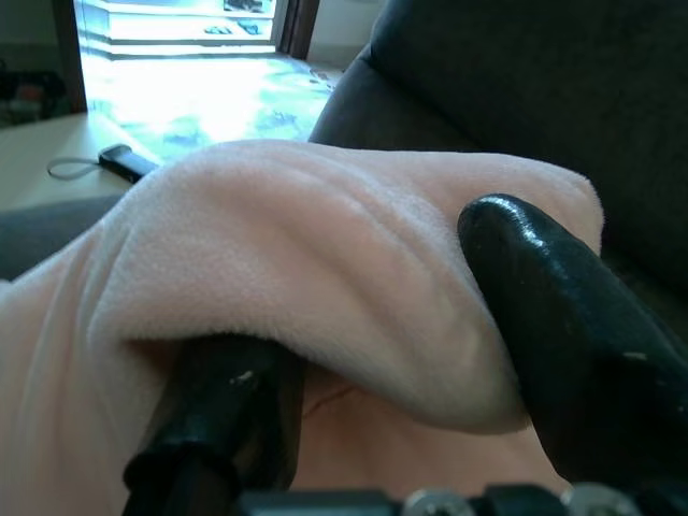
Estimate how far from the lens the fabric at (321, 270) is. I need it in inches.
around 2.4 in
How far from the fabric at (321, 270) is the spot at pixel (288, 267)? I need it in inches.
around 0.2 in
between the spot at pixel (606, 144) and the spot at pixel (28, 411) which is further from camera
the spot at pixel (606, 144)
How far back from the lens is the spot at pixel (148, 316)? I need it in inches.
around 2.3 in
